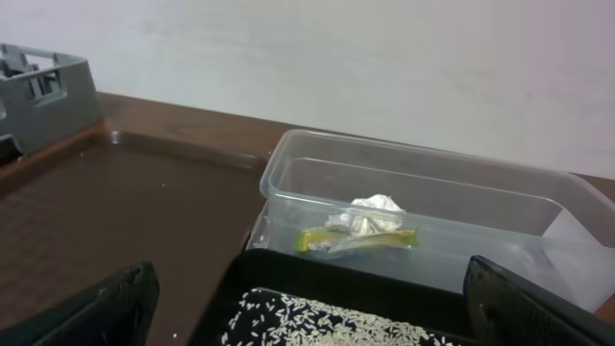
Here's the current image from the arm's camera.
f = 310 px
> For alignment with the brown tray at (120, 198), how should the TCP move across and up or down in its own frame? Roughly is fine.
22 cm left / 11 cm down
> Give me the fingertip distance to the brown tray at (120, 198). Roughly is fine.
35 cm
